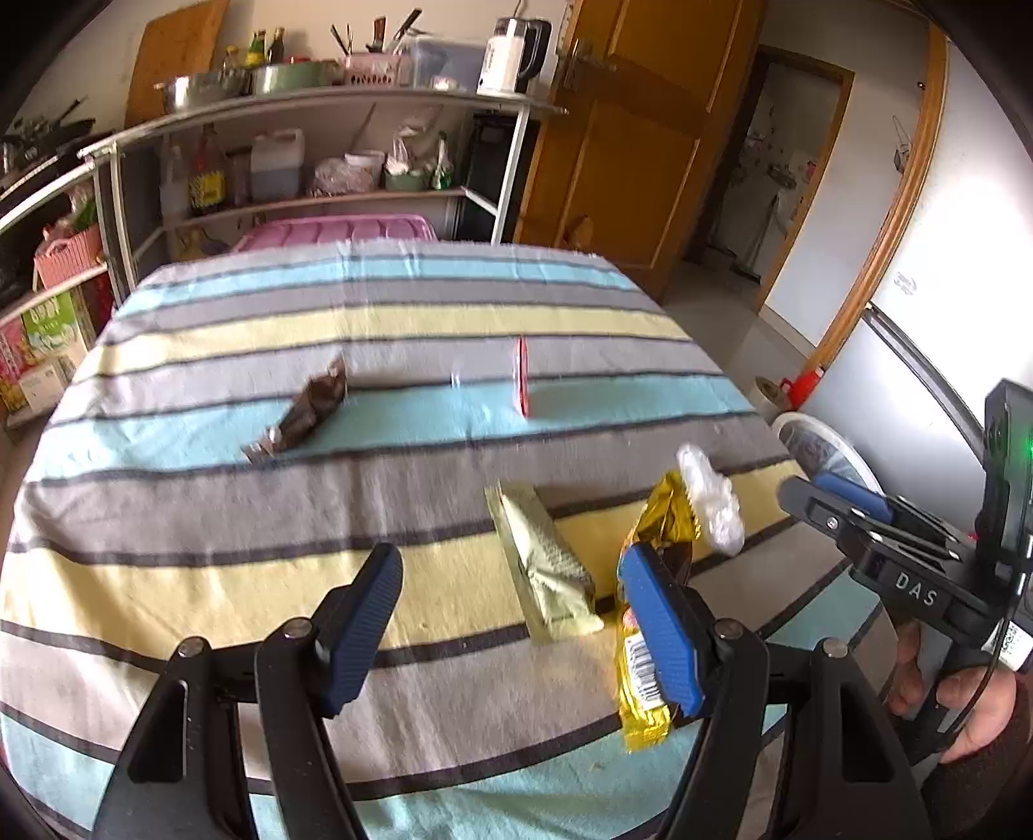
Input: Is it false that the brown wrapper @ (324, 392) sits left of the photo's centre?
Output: No.
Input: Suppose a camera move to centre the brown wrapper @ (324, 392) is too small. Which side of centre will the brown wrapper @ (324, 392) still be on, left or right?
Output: Left.
